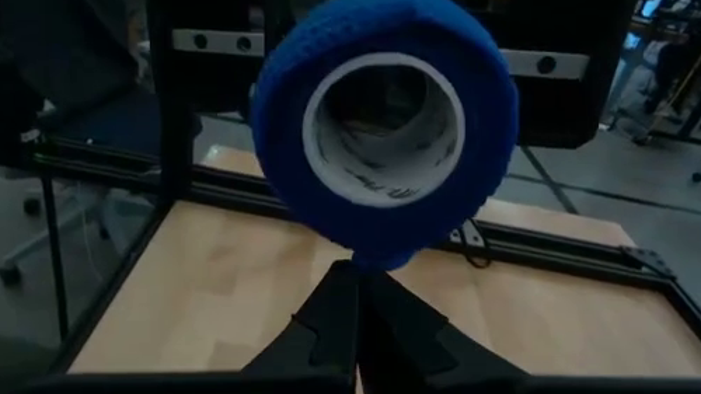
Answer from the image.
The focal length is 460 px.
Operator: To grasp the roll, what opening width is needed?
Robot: about 4.8 cm
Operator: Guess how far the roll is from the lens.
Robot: about 9.5 cm
